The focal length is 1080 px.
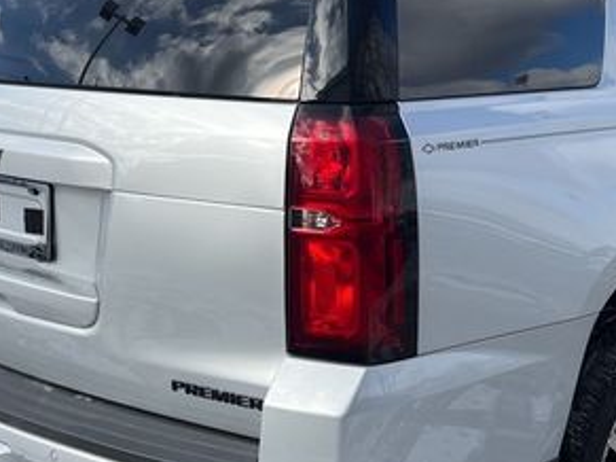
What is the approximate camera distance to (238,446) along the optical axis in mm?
2128

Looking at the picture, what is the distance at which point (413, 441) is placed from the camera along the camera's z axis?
205 centimetres

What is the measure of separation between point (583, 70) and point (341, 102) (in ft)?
2.68

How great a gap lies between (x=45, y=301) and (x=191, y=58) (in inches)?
25.5

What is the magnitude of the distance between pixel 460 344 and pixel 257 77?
66 centimetres

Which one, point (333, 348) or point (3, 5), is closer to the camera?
point (333, 348)

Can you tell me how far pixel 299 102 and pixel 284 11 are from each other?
208 mm

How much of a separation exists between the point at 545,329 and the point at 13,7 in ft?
4.81

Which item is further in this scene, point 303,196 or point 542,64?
point 542,64

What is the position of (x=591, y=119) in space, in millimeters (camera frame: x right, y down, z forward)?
(657, -258, 2467)

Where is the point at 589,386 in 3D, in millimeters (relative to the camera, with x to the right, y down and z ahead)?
(663, 367, 2495)

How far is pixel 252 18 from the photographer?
2154mm

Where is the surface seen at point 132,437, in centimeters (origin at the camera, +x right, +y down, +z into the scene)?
(-36, 42, 224)

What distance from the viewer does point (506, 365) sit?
2215 millimetres

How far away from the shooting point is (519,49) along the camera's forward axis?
2.38m

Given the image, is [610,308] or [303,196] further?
[610,308]

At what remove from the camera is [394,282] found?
78.6 inches

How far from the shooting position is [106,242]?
2.27 meters

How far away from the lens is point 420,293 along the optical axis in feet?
6.68

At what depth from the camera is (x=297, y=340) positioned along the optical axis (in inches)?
79.9

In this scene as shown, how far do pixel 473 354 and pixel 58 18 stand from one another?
122 cm
